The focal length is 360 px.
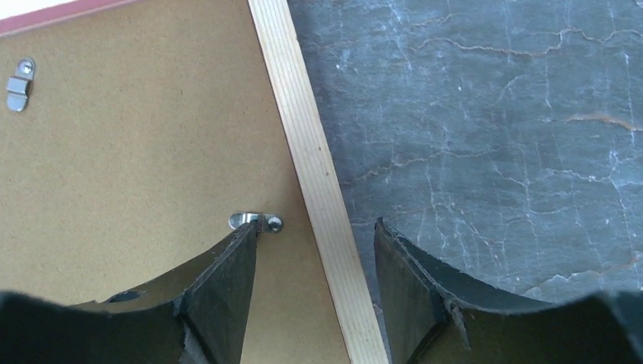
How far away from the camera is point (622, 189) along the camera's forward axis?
170 mm

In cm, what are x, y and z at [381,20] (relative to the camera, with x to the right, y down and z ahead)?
(2.8, -7.5, 16.7)

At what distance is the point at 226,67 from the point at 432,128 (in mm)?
98

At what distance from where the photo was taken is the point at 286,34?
15.5 cm

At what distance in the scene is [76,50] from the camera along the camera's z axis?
155 millimetres

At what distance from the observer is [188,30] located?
0.516 feet

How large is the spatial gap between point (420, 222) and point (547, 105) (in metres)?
0.083

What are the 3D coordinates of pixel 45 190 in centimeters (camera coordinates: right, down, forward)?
(-12.1, 0.4, 15.4)

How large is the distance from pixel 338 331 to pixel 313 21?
14.1cm

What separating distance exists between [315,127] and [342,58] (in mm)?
37

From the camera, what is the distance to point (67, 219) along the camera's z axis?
15.4 centimetres

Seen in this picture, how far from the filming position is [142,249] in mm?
155

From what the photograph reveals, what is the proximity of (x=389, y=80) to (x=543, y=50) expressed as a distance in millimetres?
75

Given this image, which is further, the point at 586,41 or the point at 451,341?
the point at 586,41

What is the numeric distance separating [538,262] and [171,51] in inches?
7.66

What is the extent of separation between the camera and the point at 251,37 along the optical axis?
15.9cm

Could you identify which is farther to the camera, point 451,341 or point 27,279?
point 27,279

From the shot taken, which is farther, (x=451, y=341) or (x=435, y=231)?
(x=435, y=231)

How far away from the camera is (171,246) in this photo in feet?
0.509

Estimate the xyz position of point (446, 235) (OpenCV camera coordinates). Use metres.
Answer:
(0.058, 0.025, 0.166)

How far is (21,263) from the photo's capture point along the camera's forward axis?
6.04 inches
